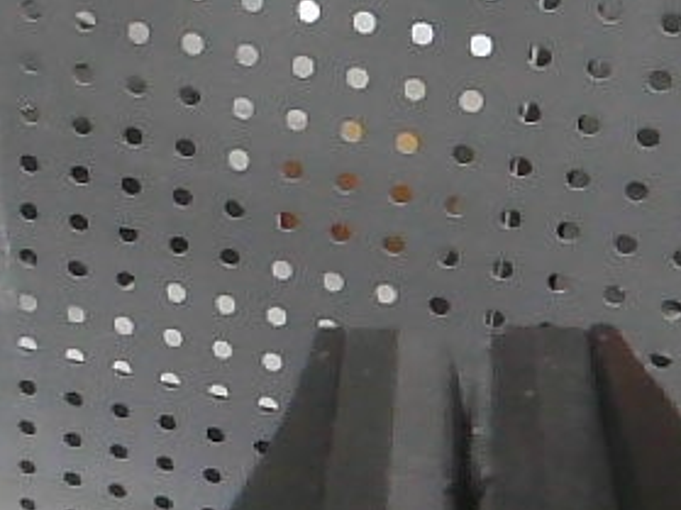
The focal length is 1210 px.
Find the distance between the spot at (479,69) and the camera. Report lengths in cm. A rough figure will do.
About 32 cm from the camera.

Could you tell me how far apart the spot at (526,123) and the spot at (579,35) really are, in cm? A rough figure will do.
Approximately 3 cm.

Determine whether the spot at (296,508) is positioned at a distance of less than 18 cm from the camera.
Yes.

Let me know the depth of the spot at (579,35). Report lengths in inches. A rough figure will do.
Its depth is about 12 in.

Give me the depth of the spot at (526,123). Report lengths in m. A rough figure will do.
The depth is 0.32 m.

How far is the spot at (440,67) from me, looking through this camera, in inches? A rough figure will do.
Roughly 13 in from the viewpoint.

